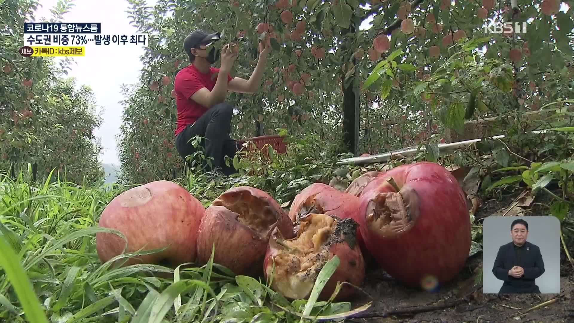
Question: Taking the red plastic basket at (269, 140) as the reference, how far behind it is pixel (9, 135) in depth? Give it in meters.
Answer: around 1.19 m

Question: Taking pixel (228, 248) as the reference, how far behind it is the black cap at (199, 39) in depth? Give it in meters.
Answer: around 2.28 m

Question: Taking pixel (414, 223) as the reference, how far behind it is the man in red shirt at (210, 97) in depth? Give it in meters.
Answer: around 2.31 m

